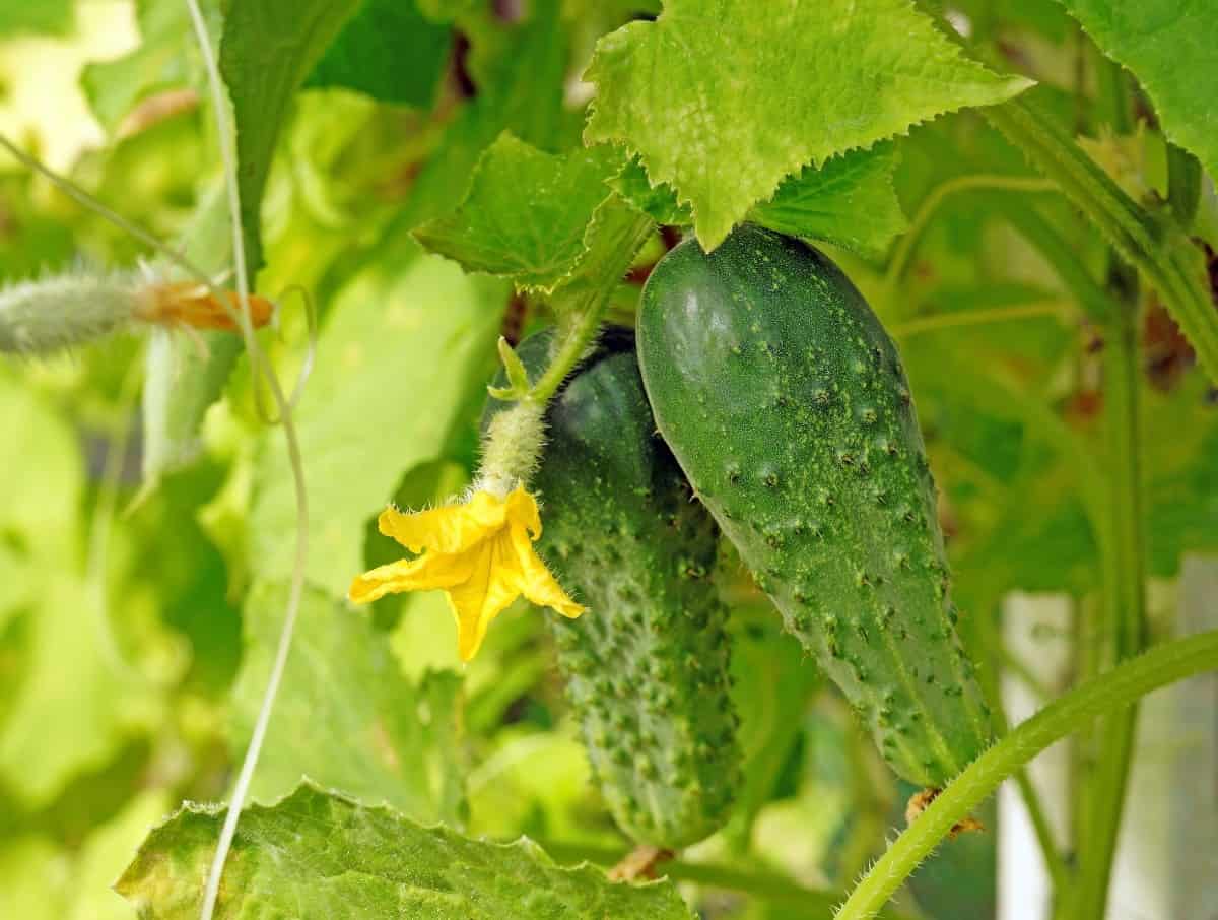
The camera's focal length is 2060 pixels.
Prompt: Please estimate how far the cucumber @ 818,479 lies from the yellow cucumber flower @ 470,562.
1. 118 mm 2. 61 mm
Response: 2

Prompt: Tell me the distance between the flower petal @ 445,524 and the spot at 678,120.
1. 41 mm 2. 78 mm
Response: 2

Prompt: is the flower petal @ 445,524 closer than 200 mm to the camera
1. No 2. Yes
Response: 1

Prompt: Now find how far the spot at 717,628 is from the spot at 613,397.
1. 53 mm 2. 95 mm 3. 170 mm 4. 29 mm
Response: 1

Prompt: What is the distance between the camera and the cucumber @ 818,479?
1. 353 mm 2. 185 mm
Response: 1

